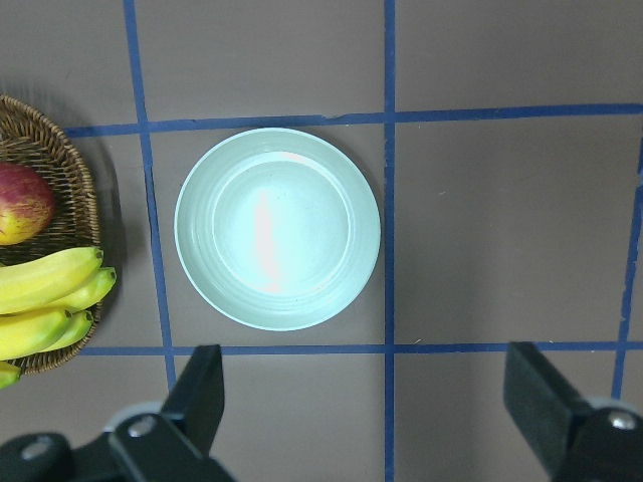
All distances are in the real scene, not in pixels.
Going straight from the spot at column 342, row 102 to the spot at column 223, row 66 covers 0.116 m.
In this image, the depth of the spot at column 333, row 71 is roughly 0.437 m.
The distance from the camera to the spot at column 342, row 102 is 0.443 m.
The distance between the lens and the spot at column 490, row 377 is 0.499 m.
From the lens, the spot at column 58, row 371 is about 0.522 m away.
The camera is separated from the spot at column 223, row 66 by 0.441 m.
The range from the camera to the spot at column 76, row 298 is 0.421 m.
